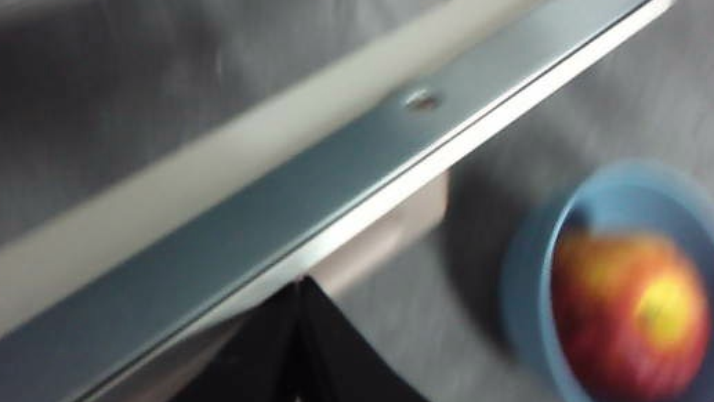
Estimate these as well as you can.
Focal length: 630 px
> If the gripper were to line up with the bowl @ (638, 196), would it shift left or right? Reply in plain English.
With the gripper as reference, the bowl @ (638, 196) sits to the right.
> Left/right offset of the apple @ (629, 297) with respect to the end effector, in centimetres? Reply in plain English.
Lining my fingers up with the apple @ (629, 297) takes a sideways move of 14.0 cm to the right.
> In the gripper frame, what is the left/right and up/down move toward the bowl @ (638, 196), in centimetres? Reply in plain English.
To line the gripper up with the bowl @ (638, 196) in its own frame, it should move 16.8 cm to the right and 6.4 cm down.
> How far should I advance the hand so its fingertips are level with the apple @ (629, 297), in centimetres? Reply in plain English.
Along the tool axis, the apple @ (629, 297) sits beyond the tool tip by 12.4 cm.
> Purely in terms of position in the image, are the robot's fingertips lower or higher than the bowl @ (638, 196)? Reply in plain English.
In the image, the robot's fingertips appear lower than the bowl @ (638, 196).
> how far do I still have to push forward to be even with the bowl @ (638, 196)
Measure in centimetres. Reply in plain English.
For the fingertips to be even with the bowl @ (638, 196), the arm must advance 17.9 cm.
